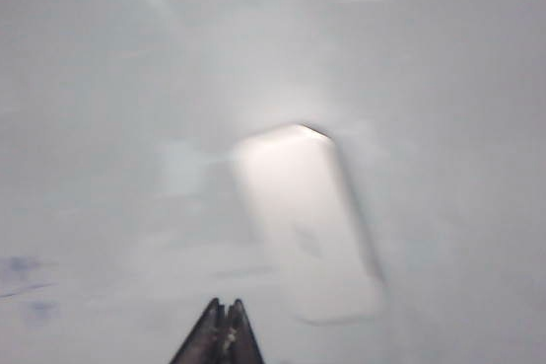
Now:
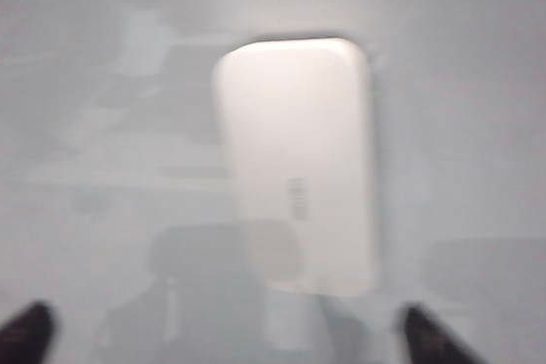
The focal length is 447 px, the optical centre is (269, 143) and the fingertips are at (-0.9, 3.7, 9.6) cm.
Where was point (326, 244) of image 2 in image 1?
[338, 272]
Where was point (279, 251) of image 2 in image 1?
[307, 286]
